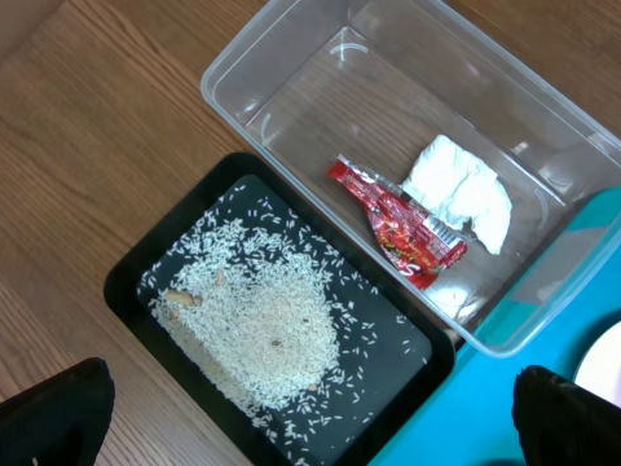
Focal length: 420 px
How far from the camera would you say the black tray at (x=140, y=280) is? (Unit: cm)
Approximately 41.3 centimeters.

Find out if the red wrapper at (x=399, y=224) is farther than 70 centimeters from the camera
Nope.

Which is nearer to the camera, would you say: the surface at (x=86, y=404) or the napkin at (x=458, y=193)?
The surface at (x=86, y=404).

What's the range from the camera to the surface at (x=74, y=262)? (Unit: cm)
Approximately 42.5 centimeters.

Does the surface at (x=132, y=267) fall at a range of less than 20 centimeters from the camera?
Nope.

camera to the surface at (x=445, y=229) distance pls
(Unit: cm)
Approximately 35.7 centimeters.

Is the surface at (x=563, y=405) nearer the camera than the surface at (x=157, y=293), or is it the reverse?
The surface at (x=563, y=405).

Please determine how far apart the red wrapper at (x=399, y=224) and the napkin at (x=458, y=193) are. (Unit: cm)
Approximately 5.9 centimeters.

